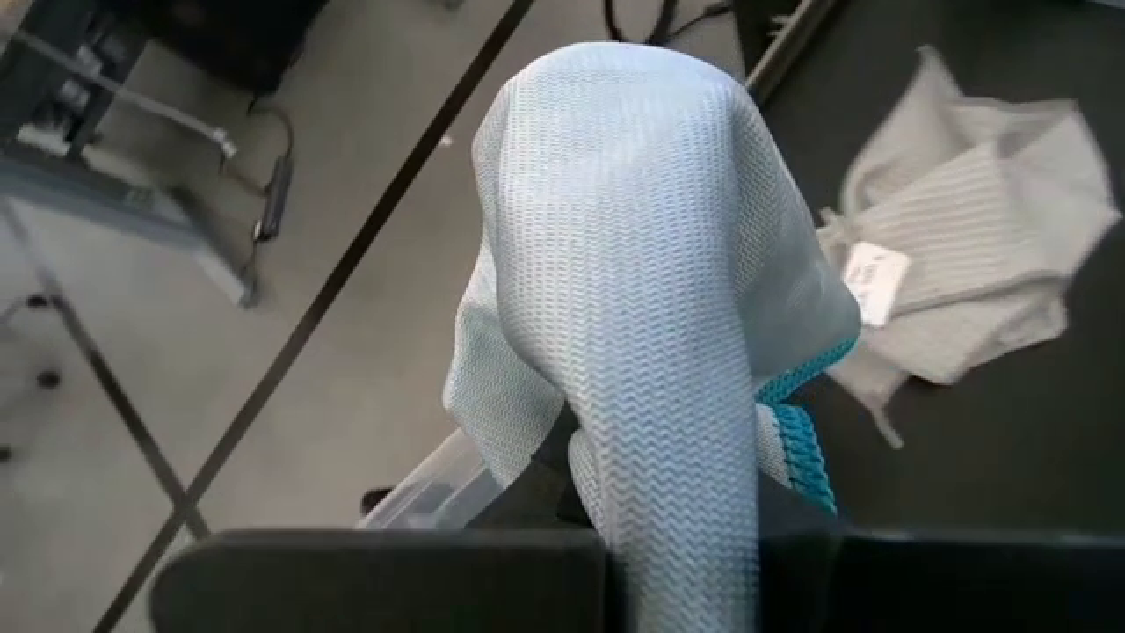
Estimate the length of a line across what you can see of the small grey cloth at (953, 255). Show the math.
True size ≈ 23.2 cm
Edges: (870, 409), (1036, 103)
Apparent size = sqrt((1036 - 870)^2 + (409 - 103)^2) = 348 px
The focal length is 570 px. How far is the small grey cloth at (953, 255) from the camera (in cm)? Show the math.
Depth = focal length * true size / apparent size = 570 * 23.2 / 348 = 38.0 cm
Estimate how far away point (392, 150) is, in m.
1.797
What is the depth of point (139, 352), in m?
2.138
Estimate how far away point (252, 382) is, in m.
1.864
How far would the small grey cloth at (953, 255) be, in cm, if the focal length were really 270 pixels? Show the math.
Depth = focal length * true size / apparent size = 270 * 23.2 / 348 = 18.0 cm
